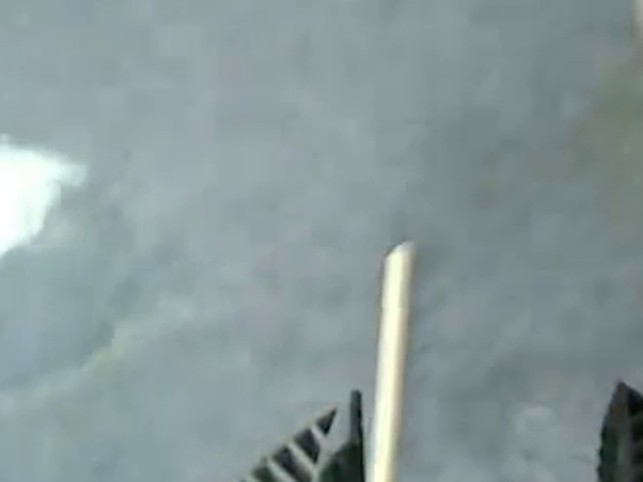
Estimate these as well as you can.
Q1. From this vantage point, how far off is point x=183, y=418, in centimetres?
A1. It's 29.3 cm away.

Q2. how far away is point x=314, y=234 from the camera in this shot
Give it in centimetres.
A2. Looks like 29.3 cm.

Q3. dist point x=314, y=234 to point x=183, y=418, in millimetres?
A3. ~73 mm

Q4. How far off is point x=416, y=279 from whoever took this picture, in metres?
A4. About 0.284 m.

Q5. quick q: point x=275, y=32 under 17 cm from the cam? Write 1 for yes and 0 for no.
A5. 0

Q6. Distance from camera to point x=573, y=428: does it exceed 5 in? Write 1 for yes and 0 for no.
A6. 1

